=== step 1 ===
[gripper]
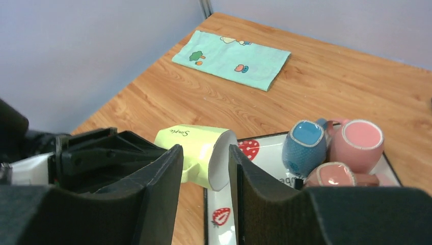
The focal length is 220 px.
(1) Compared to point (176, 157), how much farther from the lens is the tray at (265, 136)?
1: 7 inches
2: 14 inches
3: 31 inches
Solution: 2
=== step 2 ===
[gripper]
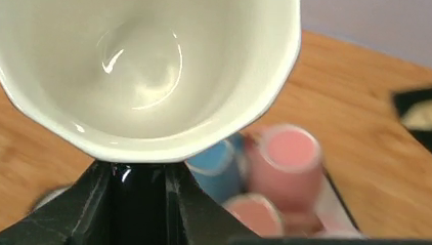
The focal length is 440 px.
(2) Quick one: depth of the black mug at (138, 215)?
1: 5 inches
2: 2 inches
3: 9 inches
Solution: 1
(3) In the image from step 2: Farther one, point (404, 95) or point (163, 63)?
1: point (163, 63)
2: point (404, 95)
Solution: 2
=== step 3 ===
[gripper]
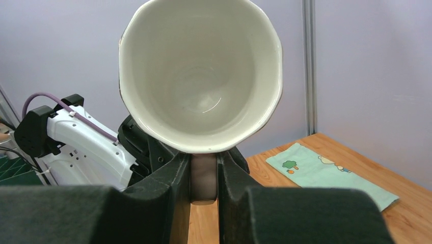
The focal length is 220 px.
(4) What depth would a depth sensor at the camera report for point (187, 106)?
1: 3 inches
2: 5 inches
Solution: 2
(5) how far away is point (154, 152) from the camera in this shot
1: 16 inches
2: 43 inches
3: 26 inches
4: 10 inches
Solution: 4
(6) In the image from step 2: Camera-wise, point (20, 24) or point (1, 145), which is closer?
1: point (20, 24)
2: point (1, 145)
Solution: 1
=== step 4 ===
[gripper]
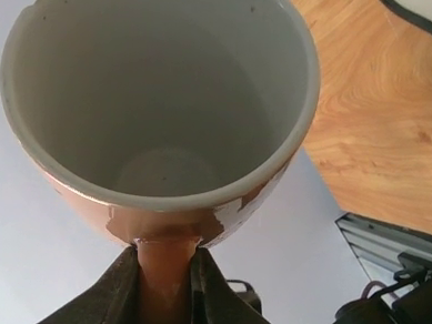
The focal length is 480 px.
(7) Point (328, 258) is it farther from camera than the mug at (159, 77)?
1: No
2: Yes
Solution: 2
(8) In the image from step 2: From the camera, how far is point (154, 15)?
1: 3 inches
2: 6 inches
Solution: 2
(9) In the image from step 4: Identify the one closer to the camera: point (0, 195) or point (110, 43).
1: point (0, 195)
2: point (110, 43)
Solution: 2
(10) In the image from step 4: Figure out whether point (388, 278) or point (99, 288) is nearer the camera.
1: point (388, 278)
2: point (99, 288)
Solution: 2
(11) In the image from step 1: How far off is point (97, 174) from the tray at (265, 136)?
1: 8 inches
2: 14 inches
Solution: 2
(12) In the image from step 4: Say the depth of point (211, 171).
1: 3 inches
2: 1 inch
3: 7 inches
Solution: 3
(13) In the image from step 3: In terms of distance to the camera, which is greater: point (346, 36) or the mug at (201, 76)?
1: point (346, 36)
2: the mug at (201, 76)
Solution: 1
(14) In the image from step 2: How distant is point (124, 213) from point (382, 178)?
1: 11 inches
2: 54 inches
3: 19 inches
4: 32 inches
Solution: 3
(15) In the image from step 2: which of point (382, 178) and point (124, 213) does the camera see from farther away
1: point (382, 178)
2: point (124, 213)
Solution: 1
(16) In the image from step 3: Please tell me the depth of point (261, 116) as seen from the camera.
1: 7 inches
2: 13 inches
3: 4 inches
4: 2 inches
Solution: 3
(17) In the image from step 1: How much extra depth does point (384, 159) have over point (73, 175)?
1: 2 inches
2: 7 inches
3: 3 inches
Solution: 2
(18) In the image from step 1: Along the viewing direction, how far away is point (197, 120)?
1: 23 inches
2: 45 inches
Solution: 1
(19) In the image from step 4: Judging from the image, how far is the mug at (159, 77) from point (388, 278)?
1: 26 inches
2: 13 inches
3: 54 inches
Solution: 1
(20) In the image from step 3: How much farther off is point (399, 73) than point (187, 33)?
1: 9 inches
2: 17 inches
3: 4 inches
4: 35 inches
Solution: 2
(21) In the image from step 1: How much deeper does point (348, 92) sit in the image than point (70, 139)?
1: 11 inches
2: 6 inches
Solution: 1
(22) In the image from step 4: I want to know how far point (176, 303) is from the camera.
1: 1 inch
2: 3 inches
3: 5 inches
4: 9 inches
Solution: 3
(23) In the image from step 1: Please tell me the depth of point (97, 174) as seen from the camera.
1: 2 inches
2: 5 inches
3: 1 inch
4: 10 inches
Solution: 4
